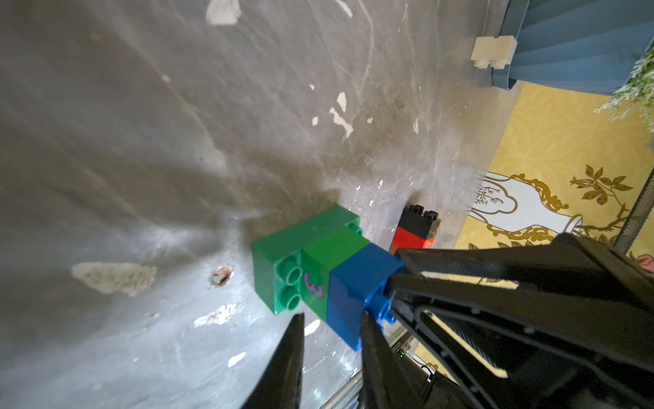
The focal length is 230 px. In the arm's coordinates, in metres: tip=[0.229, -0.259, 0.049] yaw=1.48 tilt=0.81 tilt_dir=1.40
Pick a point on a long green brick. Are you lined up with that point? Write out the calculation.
Long green brick: pixel (283, 254)
Spot straight below the gripper: (286, 286)
Error right in the picture ≈ 0.004 m
Error up in the picture ≈ 0.015 m
Picture right, in the arm's axes = (cos(yaw), sin(yaw)) = (cos(1.48), sin(1.48)) = (0.091, 0.996)
Picture up, in the arm's axes = (-sin(yaw), cos(yaw)) = (-0.996, 0.091)
Move = error right × picture right + error up × picture up = 0.004 × (0.091, 0.996) + 0.015 × (-0.996, 0.091) = (-0.015, 0.005) m
Goal = tip + move = (0.229, -0.259) + (-0.015, 0.005) = (0.214, -0.254) m
Distance to move = √((-0.015)² + 0.005²) = 0.016 m
Lined up (within 0.02 m)? 0.016 < 0.02, so yes
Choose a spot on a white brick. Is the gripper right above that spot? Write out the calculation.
White brick: pixel (493, 51)
Spot straight below the gripper: (286, 286)
Error right in the picture ≈ 0.265 m
Error up in the picture ≈ 0.094 m
Picture right, in the arm's axes = (cos(yaw), sin(yaw)) = (cos(1.48), sin(1.48)) = (0.091, 0.996)
Picture up, in the arm's axes = (-sin(yaw), cos(yaw)) = (-0.996, 0.091)
Move = error right × picture right + error up × picture up = 0.265 × (0.091, 0.996) + 0.094 × (-0.996, 0.091) = (-0.070, 0.272) m
Goal = tip + move = (0.229, -0.259) + (-0.070, 0.272) = (0.159, 0.013) m
Distance to move = √((-0.070)² + 0.272²) = 0.281 m
Lined up (within 0.02 m)? 0.281 ≥ 0.02, so no
